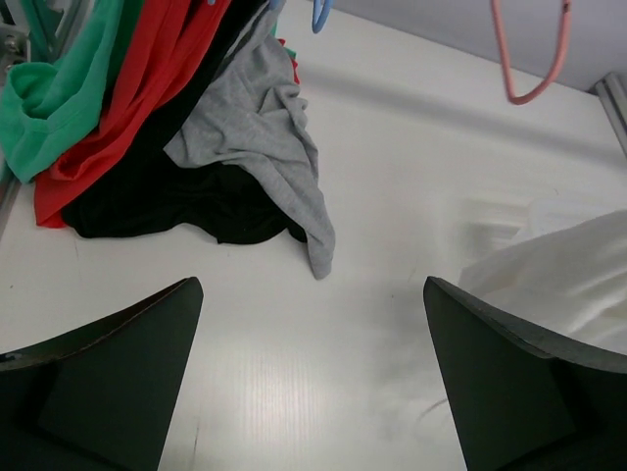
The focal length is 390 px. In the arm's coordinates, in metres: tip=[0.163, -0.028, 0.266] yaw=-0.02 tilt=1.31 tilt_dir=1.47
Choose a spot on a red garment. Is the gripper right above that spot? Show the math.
Red garment: at (174, 29)
Spot straight below the gripper: (236, 361)
Offset right in the picture ≈ -0.074 m
Offset up in the picture ≈ 0.156 m
Picture right, in the arm's axes = (cos(yaw), sin(yaw)) = (cos(-0.02), sin(-0.02)) = (1.000, -0.020)
Picture up, in the arm's axes = (-sin(yaw), cos(yaw)) = (0.020, 1.000)
Move = offset right × picture right + offset up × picture up = -0.074 × (1.000, -0.020) + 0.156 × (0.020, 1.000) = (-0.071, 0.157) m
New position = tip + move = (0.163, -0.028) + (-0.071, 0.157) = (0.092, 0.129) m
Length of the move = √((-0.071)² + 0.157²) = 0.172 m
Lined up (within 0.02 m)? 0.172 ≥ 0.02, so no
